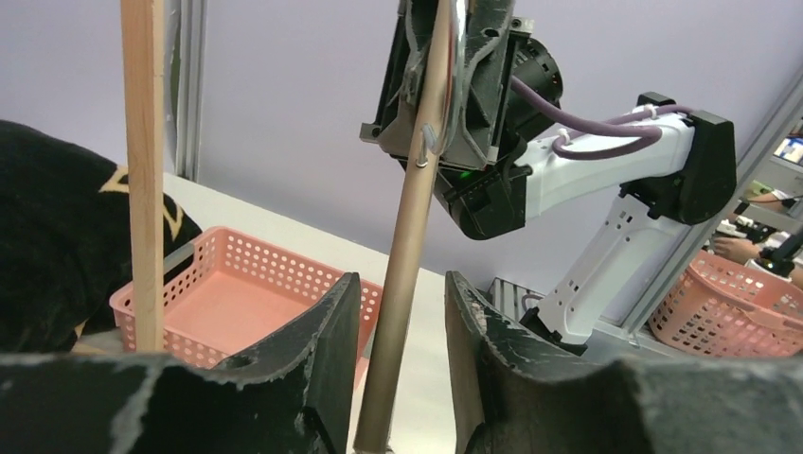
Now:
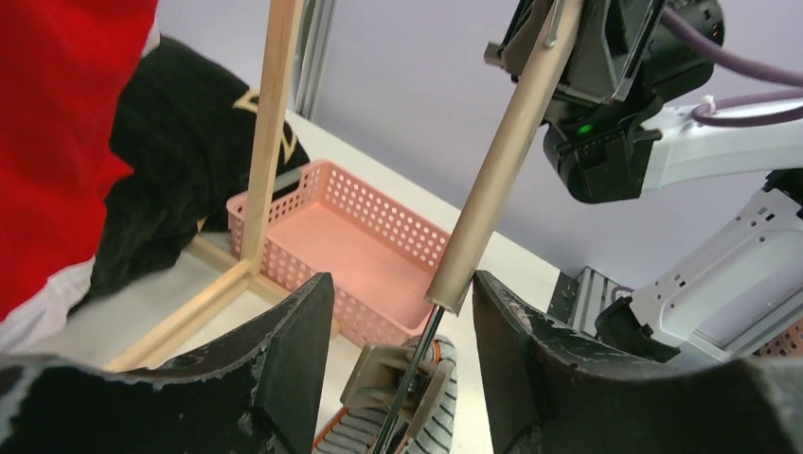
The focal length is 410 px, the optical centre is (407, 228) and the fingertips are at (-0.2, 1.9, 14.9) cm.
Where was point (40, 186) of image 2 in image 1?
out of view
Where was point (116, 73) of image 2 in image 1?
out of view
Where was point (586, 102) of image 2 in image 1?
[463, 169]
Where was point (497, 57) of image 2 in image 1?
[373, 137]
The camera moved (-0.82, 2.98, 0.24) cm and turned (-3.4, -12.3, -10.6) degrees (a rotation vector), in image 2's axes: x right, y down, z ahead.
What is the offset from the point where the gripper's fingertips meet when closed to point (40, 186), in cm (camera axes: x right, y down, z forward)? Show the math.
Match in image 1: out of view, so can't triangulate
Estimated depth ≈ 20.1 cm
Right of the camera ≈ -18.3 cm
Down from the camera ≈ -2.1 cm
Offset = (right, down, depth) - fingertips = (-18.3, -2.1, 20.1) - (-0.2, 1.9, 14.9) = (-18.1, -4.0, 5.2) cm
Would closing now pinch that exact spot? no
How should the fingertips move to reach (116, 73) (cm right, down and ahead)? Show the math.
Match in image 1: out of view, so can't triangulate
Estimated depth ≈ 20.7 cm
Right of the camera ≈ -14.9 cm
Down from the camera ≈ -7.9 cm
Offset = (right, down, depth) - fingertips = (-14.9, -7.9, 20.7) - (-0.2, 1.9, 14.9) = (-14.7, -9.8, 5.8) cm
Would closing now pinch that exact spot? no
